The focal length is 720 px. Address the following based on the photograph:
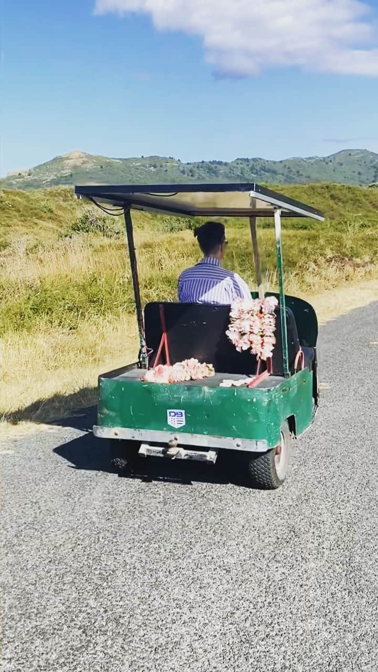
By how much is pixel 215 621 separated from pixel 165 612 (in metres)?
0.23

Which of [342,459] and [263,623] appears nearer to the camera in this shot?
[263,623]

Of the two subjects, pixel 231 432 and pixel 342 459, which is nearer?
pixel 231 432

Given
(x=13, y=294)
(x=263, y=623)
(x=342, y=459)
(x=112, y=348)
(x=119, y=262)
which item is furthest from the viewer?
(x=119, y=262)

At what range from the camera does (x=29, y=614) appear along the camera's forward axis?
3150mm

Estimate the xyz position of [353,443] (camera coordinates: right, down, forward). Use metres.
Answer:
(1.26, 0.82, 5.54)

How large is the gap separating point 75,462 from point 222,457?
1.07 metres

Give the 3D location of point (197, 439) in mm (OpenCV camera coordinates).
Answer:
(50, 634, 4422)

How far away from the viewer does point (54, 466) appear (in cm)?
518

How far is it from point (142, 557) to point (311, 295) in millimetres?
13087

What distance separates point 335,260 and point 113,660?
1923cm

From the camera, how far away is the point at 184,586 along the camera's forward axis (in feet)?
11.0

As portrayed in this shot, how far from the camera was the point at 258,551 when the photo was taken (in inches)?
146

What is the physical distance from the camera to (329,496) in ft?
14.6

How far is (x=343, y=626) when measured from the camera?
118 inches

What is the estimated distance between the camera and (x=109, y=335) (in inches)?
411

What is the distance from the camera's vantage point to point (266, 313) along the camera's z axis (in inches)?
190

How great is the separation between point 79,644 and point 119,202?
3.20 m

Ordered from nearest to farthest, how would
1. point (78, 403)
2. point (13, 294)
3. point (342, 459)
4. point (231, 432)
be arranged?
point (231, 432)
point (342, 459)
point (78, 403)
point (13, 294)

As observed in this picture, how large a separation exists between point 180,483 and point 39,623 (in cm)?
181

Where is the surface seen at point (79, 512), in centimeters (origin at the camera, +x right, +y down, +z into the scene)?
(-65, 105, 429)

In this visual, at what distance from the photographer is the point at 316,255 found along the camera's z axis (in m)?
21.3

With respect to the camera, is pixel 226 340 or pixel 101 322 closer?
pixel 226 340
